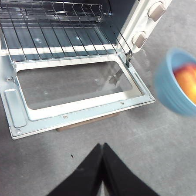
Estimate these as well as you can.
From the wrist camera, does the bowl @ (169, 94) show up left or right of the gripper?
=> Right, as far as I can tell.
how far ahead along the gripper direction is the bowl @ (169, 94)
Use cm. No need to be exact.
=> About 21 cm along the axis.
